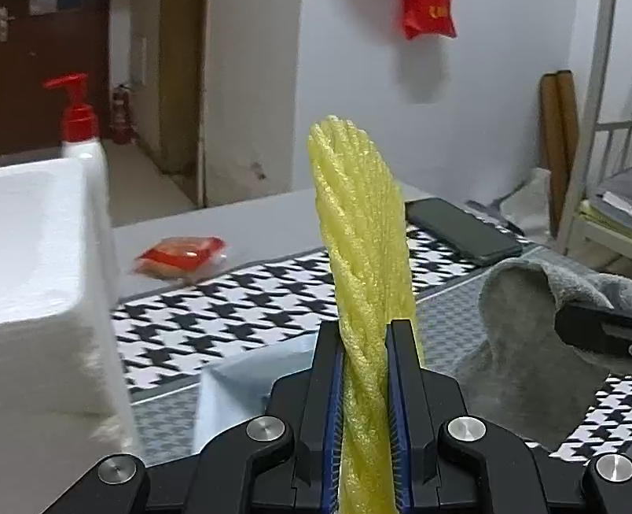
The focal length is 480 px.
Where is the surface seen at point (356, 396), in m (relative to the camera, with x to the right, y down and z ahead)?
(0.009, 0.031, 0.106)

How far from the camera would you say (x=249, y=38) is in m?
1.602

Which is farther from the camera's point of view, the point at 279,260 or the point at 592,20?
the point at 592,20

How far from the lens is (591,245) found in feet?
4.639

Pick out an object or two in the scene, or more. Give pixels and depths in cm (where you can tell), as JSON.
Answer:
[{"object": "yellow foam net sleeve", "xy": [365, 260]}, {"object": "sock", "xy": [533, 337], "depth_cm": 19.9}]

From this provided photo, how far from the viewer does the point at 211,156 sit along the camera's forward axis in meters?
2.143

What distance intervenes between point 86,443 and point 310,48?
4.587ft

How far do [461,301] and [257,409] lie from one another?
0.746 ft

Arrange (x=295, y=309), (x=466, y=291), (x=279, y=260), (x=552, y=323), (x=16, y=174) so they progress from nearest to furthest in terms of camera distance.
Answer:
(x=552, y=323)
(x=16, y=174)
(x=295, y=309)
(x=466, y=291)
(x=279, y=260)

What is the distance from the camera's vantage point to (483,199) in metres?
2.140

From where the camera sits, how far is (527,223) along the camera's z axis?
2.020 meters

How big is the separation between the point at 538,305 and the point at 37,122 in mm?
3904

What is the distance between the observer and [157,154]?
294.3cm

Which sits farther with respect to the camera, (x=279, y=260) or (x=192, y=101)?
(x=192, y=101)

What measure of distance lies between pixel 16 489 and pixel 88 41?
382.6 centimetres

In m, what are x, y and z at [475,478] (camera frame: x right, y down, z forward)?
(0.025, 0.037, 0.070)

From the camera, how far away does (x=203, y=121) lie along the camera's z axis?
2145 millimetres

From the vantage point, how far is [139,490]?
0.068 metres
